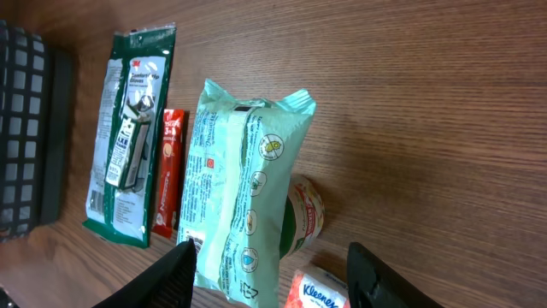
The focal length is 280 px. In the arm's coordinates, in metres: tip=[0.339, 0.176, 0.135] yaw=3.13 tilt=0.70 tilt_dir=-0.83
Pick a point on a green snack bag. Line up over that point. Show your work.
Green snack bag: pixel (249, 132)
Going straight down, the gripper lands at: (363, 208)
Error right in the image ≈ -0.029 m
Error up in the image ≈ 0.048 m
Image right, in the arm's axes = (cos(yaw), sin(yaw)) = (cos(3.13), sin(3.13)) = (-1.000, 0.012)
Image up, in the arm's axes = (-sin(yaw), cos(yaw)) = (-0.012, -1.000)
Move = error right * image right + error up * image up = -0.029 * (-1.000, 0.012) + 0.048 * (-0.012, -1.000) = (0.028, -0.048) m
Goal = tip + move = (0.339, 0.176) + (0.028, -0.048) = (0.367, 0.128) m
Length of the move = sqrt(0.028^2 + (-0.048)^2) = 0.056 m
Lined up before the move (within 0.02 m)? 0.056 >= 0.02, so no
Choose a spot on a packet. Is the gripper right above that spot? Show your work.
Packet: pixel (173, 115)
Going straight down, the gripper lands at: (363, 208)
Error right in the image ≈ -0.218 m
Error up in the image ≈ 0.094 m
Image right, in the arm's axes = (cos(yaw), sin(yaw)) = (cos(3.13), sin(3.13)) = (-1.000, 0.012)
Image up, in the arm's axes = (-sin(yaw), cos(yaw)) = (-0.012, -1.000)
Move = error right * image right + error up * image up = -0.218 * (-1.000, 0.012) + 0.094 * (-0.012, -1.000) = (0.217, -0.097) m
Goal = tip + move = (0.339, 0.176) + (0.217, -0.097) = (0.556, 0.079) m
Length of the move = sqrt(0.217^2 + (-0.097)^2) = 0.238 m
Lined up (within 0.02 m)? 0.238 >= 0.02, so no
